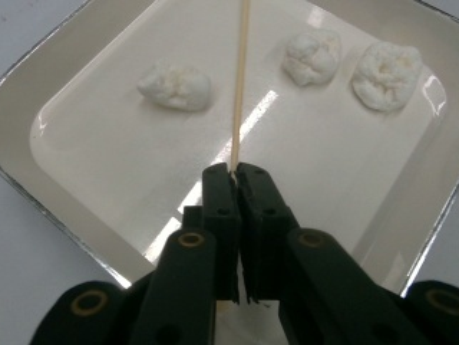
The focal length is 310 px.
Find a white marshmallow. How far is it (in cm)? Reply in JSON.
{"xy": [387, 68], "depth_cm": 12.1}
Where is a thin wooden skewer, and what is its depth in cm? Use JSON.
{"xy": [234, 147], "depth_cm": 12.1}
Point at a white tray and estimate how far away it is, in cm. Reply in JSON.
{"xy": [101, 154], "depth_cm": 12.1}
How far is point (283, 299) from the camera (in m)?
0.073
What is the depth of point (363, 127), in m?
0.123
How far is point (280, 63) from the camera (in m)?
0.134
